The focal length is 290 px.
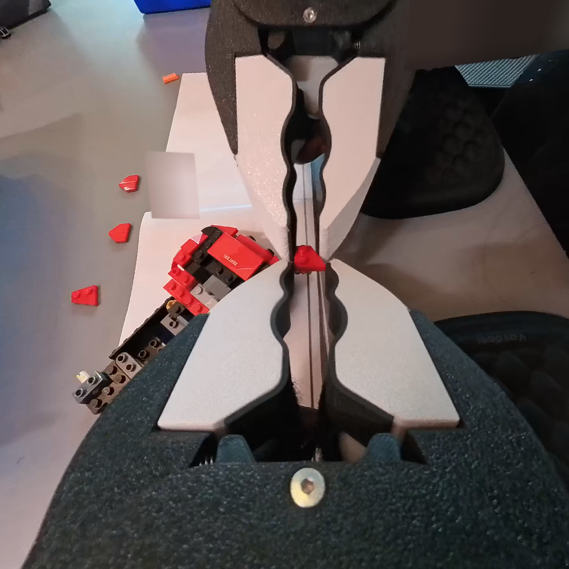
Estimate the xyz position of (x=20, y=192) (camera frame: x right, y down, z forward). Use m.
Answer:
(-0.224, -0.080, 0.273)

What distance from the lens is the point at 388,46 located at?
0.12 m

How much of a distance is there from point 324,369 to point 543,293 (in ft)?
0.46

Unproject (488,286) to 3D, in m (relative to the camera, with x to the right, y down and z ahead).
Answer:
(0.129, 0.001, 0.173)

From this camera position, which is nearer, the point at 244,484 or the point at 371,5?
the point at 244,484

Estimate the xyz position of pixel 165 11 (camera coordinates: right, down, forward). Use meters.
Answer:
(-0.148, -0.347, 0.385)

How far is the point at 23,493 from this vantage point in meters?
0.17

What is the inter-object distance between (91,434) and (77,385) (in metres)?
0.15

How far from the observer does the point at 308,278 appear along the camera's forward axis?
19.3 cm

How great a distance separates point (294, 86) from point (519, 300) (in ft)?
0.57

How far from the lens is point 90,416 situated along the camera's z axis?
0.18m

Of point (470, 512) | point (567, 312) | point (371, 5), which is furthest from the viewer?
point (567, 312)

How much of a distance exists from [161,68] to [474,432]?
0.42m

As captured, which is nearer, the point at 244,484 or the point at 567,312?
the point at 244,484

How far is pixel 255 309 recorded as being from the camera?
0.321 ft

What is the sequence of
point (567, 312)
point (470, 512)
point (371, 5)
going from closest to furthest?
1. point (470, 512)
2. point (371, 5)
3. point (567, 312)

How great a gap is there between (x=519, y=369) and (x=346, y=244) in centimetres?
12.0

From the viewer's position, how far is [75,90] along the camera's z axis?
0.33m

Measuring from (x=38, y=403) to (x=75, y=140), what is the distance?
0.24 metres

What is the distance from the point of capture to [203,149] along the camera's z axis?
263mm

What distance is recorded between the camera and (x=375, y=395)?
0.221ft

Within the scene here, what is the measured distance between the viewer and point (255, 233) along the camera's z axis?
0.702 feet

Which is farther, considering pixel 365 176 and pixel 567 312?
pixel 567 312
